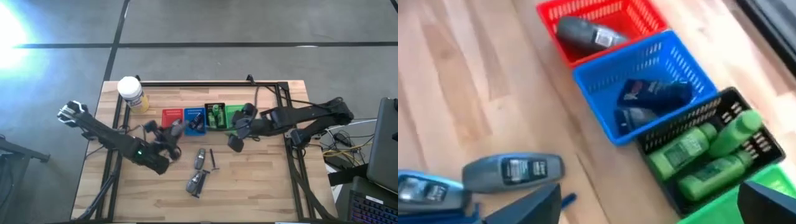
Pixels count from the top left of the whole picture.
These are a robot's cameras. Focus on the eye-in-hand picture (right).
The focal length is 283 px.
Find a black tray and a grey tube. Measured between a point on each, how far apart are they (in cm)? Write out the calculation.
Black tray: pixel (756, 147), depth ≈ 36.9 cm
Grey tube: pixel (584, 32), depth ≈ 39.1 cm
Offset in the image plane ≈ 27.9 cm
Depth offset = 39.1 - 36.9 = 2.2 cm
Total distance = √(offset in the image plane² + depth offset²) = √(27.9² + 2.2²) = 28.0 cm
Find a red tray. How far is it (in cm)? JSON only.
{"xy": [613, 8], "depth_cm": 44.8}
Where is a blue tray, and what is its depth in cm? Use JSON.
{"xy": [687, 66], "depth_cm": 38.4}
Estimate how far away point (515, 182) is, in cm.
32.4
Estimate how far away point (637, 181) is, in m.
0.370
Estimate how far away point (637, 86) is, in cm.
39.0
